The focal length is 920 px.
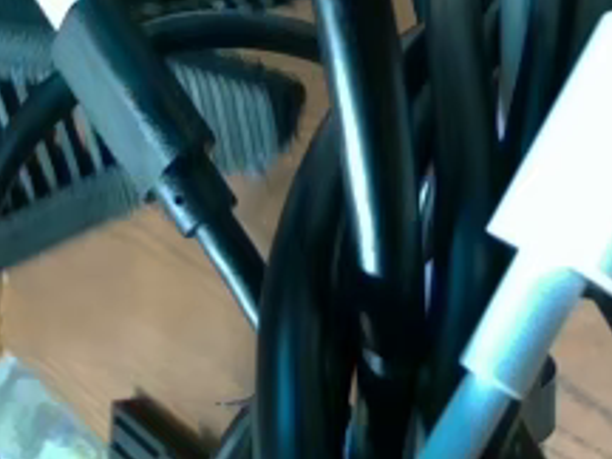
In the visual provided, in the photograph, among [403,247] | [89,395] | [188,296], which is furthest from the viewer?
[89,395]

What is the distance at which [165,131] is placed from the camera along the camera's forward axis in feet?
0.33

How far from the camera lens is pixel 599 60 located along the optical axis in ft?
0.26

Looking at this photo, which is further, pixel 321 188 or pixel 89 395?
pixel 89 395

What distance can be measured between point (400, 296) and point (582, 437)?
0.31 metres

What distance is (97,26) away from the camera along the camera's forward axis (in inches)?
4.02

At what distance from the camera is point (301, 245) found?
3.32 inches

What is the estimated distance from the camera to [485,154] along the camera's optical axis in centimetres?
8.7

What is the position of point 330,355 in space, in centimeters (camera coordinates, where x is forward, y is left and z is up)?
(8.1, -0.2, -1.1)

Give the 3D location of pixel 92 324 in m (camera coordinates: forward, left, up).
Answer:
(0.800, 0.180, -0.078)

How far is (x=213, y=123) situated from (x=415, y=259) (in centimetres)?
7.3

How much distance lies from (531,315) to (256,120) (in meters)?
0.08

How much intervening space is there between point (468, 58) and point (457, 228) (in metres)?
0.02

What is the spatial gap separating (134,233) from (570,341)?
1.416ft

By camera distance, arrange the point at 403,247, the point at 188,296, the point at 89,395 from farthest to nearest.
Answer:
the point at 89,395, the point at 188,296, the point at 403,247

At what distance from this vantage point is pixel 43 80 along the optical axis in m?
0.13

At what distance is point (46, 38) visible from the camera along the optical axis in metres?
0.14

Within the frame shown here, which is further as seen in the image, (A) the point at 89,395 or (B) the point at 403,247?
(A) the point at 89,395

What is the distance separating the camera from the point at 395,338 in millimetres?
82

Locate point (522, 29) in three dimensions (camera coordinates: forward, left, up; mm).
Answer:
(96, -23, 22)

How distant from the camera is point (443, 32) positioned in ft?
0.30

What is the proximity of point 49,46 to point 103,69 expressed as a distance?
47mm
